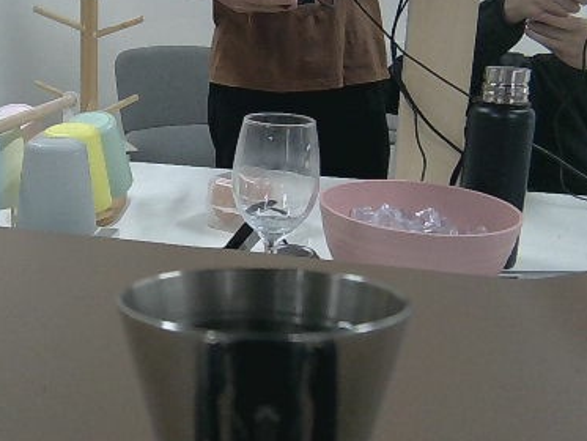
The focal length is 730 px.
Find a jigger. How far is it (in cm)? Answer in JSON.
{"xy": [263, 364], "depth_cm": 14.0}
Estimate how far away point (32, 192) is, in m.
0.669
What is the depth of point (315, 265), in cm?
54.7
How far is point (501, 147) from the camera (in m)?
0.811
